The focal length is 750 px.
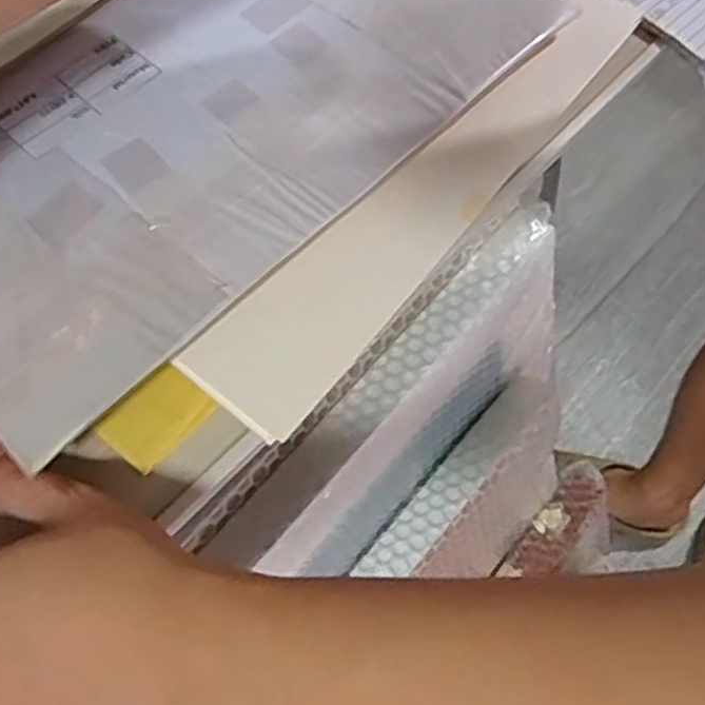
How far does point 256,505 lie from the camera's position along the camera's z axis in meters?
0.406

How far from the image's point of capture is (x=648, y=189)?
1.318 metres

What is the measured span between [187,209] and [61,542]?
5.86 inches

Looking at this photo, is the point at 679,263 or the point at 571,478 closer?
the point at 571,478

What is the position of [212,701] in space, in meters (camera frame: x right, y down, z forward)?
(-0.043, 0.101, 0.230)

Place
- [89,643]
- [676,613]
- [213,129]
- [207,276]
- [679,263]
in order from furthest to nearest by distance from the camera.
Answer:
[679,263]
[213,129]
[207,276]
[89,643]
[676,613]

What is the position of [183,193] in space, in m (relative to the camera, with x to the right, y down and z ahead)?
(-0.078, -0.073, 0.329)

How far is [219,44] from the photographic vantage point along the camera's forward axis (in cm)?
37.0

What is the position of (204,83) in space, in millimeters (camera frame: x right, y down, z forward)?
(-75, -136, 359)

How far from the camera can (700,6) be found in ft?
1.474

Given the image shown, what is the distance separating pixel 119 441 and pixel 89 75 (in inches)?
7.44

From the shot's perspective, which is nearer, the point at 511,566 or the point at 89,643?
the point at 89,643

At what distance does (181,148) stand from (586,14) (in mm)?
224

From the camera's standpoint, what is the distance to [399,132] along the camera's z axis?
1.132 ft

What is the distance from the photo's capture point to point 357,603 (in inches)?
9.11

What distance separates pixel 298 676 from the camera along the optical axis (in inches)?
8.77

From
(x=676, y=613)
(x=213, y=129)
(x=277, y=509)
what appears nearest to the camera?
(x=676, y=613)

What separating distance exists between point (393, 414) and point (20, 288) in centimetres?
21.6

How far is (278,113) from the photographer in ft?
1.152

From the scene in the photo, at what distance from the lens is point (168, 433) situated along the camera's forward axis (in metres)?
0.319

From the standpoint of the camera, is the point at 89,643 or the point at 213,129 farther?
the point at 213,129

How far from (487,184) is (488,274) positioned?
122 mm

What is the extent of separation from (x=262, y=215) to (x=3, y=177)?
128mm
